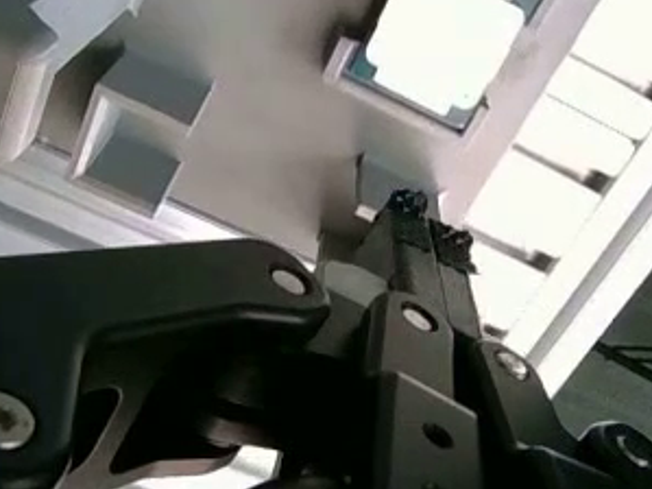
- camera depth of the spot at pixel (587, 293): 0.36m
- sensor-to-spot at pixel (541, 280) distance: 0.36m
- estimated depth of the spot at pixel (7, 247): 0.36m
